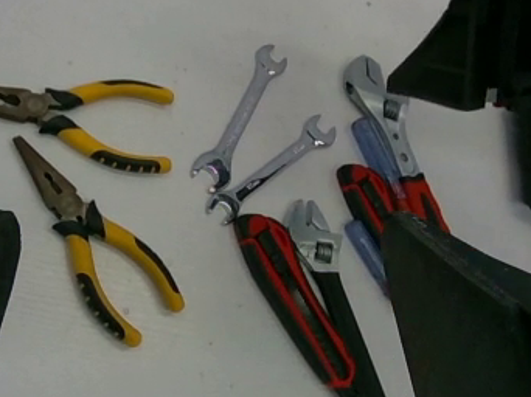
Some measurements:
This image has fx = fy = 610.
In image pixel coordinates, with x growing rightward, does the black-handled adjustable wrench at (339, 312) have a smaller x value than the pliers at (83, 252)?
[A] no [B] yes
[A] no
From which side of the photo should a sideways-moving cover start so that the pliers at (83, 252) stays visible longer than the black-handled adjustable wrench at (339, 312), left or right?
[A] right [B] left
[A] right
